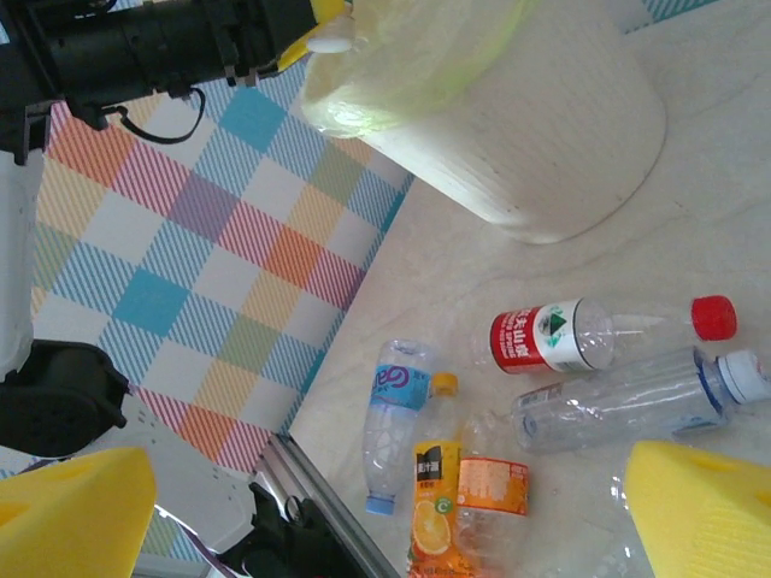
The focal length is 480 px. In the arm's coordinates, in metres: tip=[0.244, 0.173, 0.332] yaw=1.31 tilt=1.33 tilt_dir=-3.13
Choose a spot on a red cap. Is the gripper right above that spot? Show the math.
Red cap: pixel (713, 313)
Spot straight below the gripper: below the picture
Offset right in the picture ≈ 0.037 m
Offset up in the picture ≈ 0.175 m
Picture right, in the arm's axes = (cos(yaw), sin(yaw)) = (cos(1.31), sin(1.31)) = (0.258, 0.966)
Picture up, in the arm's axes = (-sin(yaw), cos(yaw)) = (-0.966, 0.258)
Move = offset right * picture right + offset up * picture up = 0.037 * (0.258, 0.966) + 0.175 * (-0.966, 0.258) = (-0.160, 0.081) m
Goal = tip + move = (0.244, 0.173) + (-0.160, 0.081) = (0.084, 0.254) m
Length of the move = sqrt((-0.160)^2 + 0.081^2) = 0.179 m
Lined up (within 0.02 m)? 0.179 >= 0.02, so no
